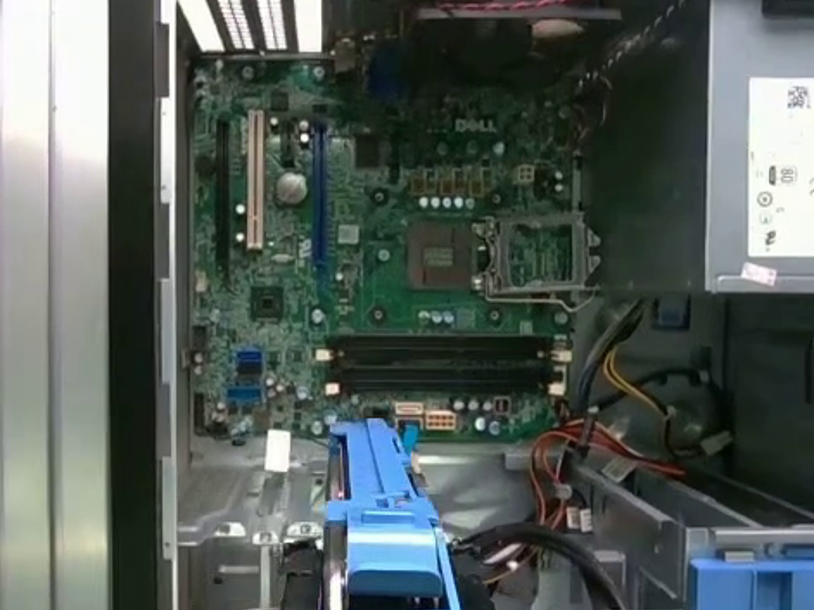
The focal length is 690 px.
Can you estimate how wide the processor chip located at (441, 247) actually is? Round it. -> 4 centimeters
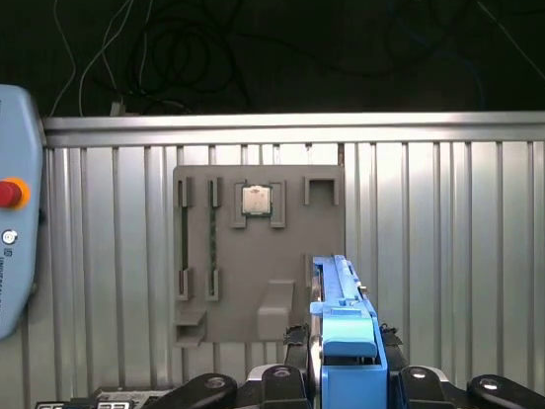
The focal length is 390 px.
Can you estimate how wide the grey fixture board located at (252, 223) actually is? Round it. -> 16 centimeters
